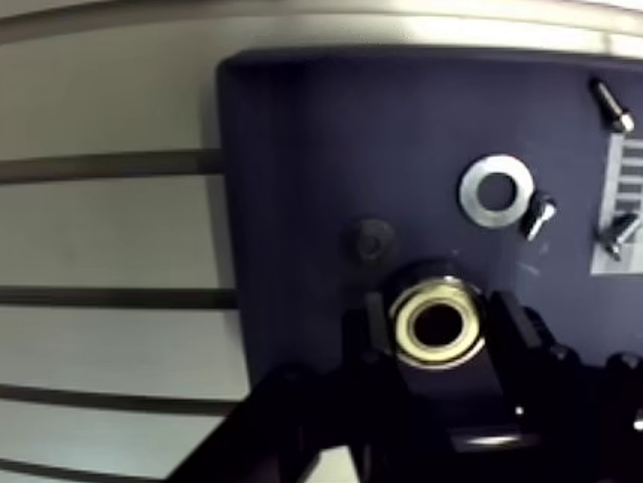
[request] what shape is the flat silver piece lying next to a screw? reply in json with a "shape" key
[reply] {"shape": "ring"}
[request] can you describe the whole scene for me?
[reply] a dark gripper is reaching over a dark blue tray-like surface, with a shiny gold-toned ring between its fingers. a silver washer, a darker washer and a few small screws are scattered around it. on the left there's a pale surface with dark stripes or gaps running across it.
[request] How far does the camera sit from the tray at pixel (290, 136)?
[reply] 0.168 m
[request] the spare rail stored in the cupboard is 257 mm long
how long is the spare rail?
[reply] 257 mm
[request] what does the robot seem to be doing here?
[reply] picking up a ring-shaped metal part
